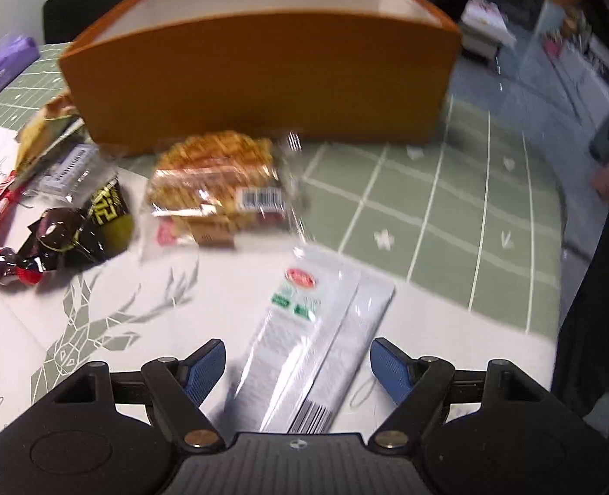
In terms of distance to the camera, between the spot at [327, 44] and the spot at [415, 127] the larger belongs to the spot at [415, 127].
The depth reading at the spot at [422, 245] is 21.3 centimetres.
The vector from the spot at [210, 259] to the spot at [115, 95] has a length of 15.2 centimetres.
